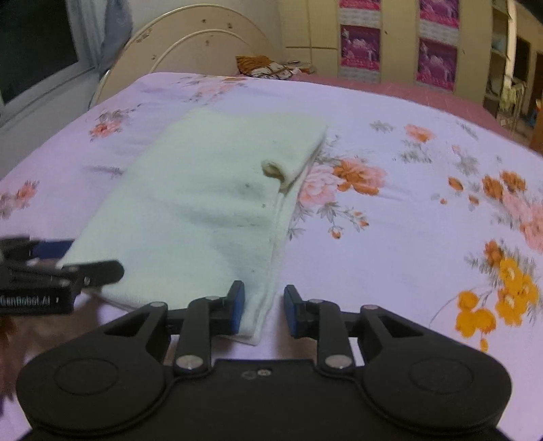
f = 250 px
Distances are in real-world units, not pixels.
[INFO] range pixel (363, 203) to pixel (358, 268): 3.1 inches.
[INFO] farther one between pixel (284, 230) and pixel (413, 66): Pixel (413, 66).
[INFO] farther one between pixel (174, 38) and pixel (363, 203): Pixel (174, 38).
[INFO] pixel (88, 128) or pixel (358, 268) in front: Pixel (358, 268).
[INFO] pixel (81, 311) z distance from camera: 6.8 inches.
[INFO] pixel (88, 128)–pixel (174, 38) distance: 41.5 inches.
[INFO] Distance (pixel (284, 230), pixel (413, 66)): 100.6 inches.
